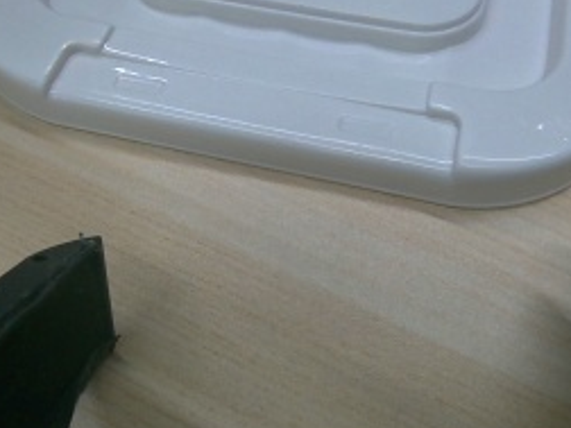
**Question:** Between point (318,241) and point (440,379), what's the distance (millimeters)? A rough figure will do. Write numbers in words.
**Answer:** Thirty-seven millimetres.

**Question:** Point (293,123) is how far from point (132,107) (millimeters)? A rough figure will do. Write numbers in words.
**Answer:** Thirty-seven millimetres.

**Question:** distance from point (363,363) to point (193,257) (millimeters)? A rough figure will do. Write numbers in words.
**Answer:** Forty-two millimetres.

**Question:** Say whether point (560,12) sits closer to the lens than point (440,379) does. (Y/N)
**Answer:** N.

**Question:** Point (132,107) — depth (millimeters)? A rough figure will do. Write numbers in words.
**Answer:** One hundred thirteen millimetres.

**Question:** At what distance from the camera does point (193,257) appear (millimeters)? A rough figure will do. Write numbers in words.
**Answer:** One hundred six millimetres.

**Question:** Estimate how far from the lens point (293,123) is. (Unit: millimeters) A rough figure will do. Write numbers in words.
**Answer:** One hundred nine millimetres.

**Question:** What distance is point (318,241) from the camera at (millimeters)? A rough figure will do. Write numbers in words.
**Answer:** One hundred seven millimetres.

